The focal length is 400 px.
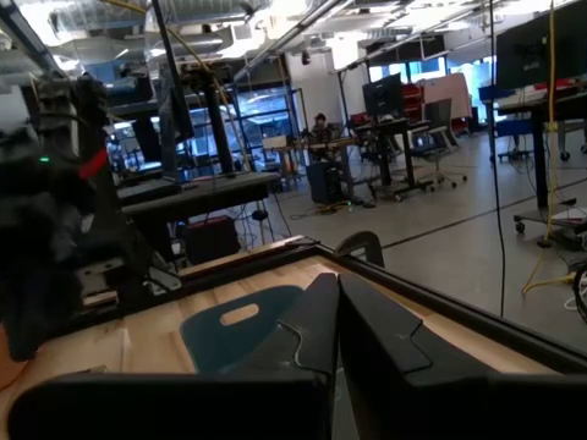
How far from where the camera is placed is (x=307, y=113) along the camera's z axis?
226.42 inches

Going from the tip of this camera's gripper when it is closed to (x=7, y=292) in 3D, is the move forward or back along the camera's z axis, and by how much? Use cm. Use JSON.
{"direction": "forward", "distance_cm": 24.6}

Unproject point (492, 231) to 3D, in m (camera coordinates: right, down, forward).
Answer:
(1.584, 0.093, 3.142)

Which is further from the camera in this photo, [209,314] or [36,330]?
[209,314]

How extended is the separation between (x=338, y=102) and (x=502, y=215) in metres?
3.094

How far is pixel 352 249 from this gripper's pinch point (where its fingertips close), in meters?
0.645

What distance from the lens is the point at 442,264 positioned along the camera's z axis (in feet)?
8.958

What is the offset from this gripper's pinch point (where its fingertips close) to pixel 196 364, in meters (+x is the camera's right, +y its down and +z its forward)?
(-0.133, 0.162, 0.385)

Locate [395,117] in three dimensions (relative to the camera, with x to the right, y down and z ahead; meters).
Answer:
(1.220, -1.221, 4.740)

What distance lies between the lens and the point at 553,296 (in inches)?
80.67

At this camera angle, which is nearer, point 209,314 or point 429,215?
point 209,314

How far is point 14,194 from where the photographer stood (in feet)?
1.291

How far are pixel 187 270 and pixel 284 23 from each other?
17.265 feet

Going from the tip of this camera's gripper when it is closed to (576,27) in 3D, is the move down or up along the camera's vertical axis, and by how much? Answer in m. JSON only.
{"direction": "up", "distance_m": 1.075}

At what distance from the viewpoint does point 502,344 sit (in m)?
0.414

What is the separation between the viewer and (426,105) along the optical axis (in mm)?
5024

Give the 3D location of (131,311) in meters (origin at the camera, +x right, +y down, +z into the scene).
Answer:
(-0.289, 0.163, 0.705)

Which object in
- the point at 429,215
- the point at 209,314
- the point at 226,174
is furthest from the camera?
the point at 429,215

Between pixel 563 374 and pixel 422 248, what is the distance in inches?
111.71

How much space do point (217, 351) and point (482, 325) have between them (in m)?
0.326

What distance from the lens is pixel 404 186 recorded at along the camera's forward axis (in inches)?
195.91

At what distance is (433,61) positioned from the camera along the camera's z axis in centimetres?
557.1

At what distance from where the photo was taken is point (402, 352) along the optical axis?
0.208ft

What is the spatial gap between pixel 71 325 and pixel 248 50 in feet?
17.952

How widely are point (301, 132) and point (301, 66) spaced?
3.158ft

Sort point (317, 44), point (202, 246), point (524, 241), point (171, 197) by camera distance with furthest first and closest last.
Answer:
point (317, 44)
point (524, 241)
point (202, 246)
point (171, 197)

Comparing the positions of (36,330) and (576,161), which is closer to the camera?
(36,330)
